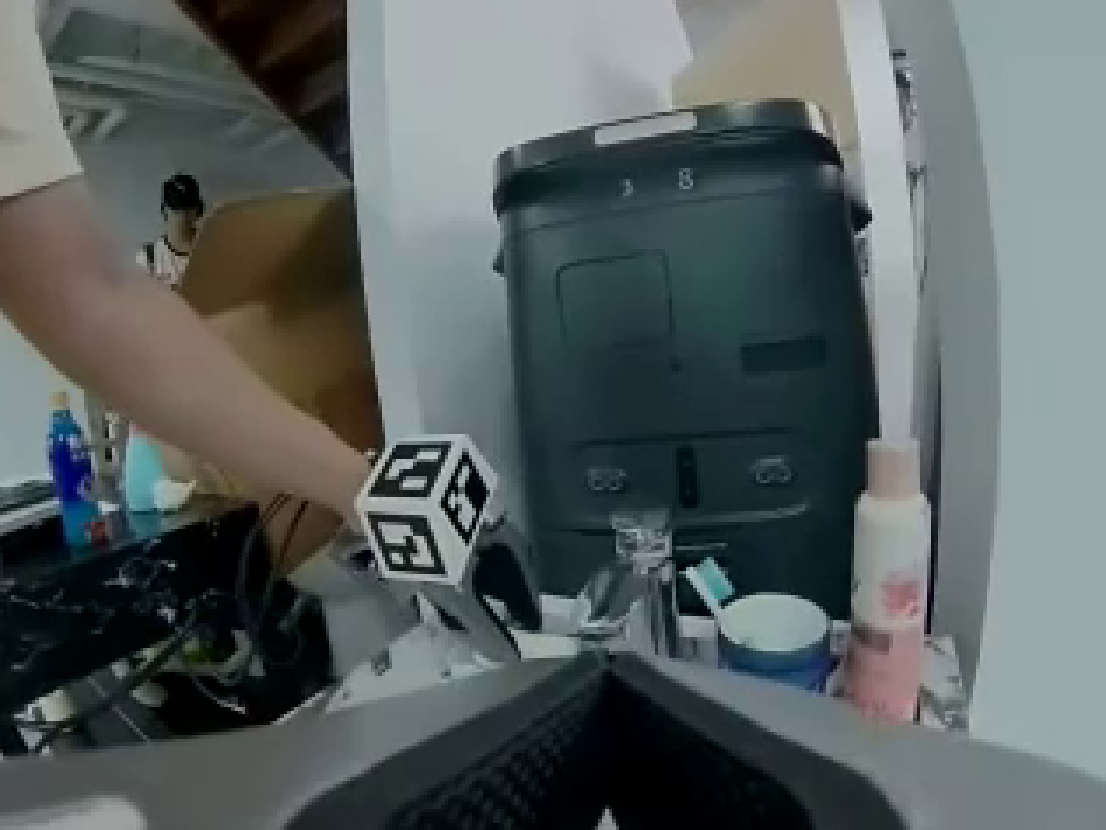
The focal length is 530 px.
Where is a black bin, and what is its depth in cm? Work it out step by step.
Location: (677, 362)
Opposite edges: (517, 376), (870, 350)
Size in pixels = √((870 − 517)² + (376 − 350)²) = 354 px
Actual size ≈ 49.8 cm
Depth = focal length × actual size ÷ size in pixels = 530 × 49.8 ÷ 354 = 74.6 cm
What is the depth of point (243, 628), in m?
0.730
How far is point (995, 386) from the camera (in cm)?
35.0
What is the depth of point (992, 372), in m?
0.356
